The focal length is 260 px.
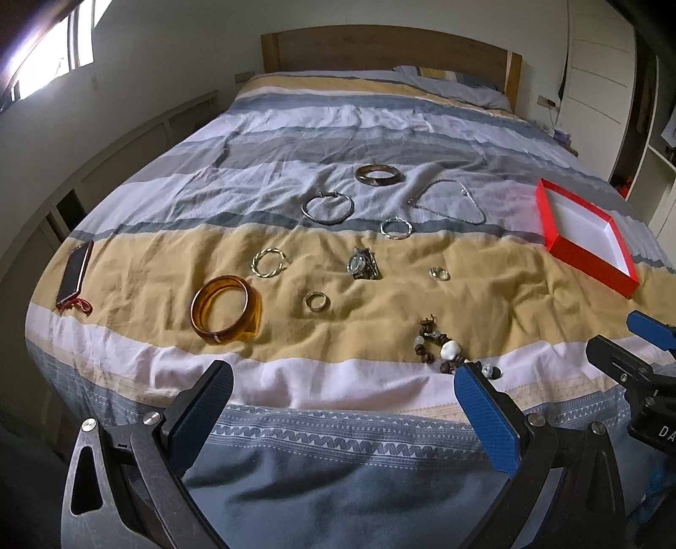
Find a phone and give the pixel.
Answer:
(76, 275)

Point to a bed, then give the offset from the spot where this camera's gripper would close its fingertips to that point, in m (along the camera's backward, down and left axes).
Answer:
(380, 127), offset (-0.472, -0.468, -0.102)

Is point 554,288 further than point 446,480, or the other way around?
point 554,288

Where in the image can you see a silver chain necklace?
(450, 203)

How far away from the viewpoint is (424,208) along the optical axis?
0.34 metres

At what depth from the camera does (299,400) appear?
18.6 centimetres

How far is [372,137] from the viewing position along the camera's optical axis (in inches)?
21.51

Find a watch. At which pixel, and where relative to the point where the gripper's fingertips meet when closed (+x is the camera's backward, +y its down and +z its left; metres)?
(363, 264), offset (-0.147, -0.059, -0.022)

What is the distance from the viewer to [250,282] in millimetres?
268

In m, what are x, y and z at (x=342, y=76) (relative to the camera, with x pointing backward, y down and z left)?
(-1.142, -1.222, 0.005)

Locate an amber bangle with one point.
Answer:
(224, 311)

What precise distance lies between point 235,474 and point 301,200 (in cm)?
33.8

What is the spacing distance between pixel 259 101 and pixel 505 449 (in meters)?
1.39

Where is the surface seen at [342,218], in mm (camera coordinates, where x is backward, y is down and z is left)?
(-332, -90, 0)

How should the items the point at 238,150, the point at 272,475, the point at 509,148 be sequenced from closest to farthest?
the point at 272,475, the point at 238,150, the point at 509,148

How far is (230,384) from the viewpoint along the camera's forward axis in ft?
0.33

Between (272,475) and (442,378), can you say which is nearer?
(272,475)

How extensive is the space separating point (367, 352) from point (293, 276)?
114 millimetres

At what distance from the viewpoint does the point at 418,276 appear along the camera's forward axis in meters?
0.26

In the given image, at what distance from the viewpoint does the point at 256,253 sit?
0.965ft

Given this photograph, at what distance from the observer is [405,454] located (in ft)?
0.45

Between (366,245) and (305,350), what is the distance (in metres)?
0.14

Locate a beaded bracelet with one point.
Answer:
(444, 349)
